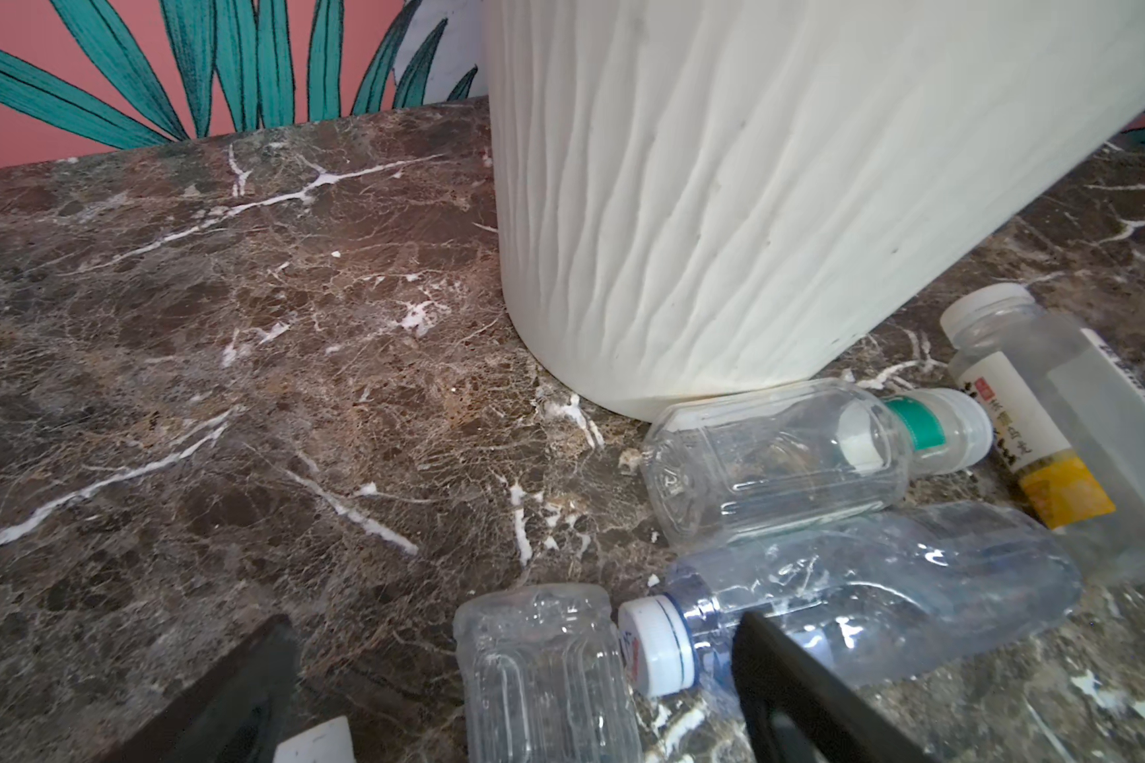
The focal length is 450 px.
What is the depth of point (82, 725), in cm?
18.4
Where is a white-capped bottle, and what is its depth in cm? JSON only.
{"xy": [807, 452], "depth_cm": 19.3}
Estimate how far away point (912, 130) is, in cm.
10.7
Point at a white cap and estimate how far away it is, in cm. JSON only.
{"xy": [657, 647], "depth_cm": 16.6}
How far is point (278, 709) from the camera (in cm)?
8.8
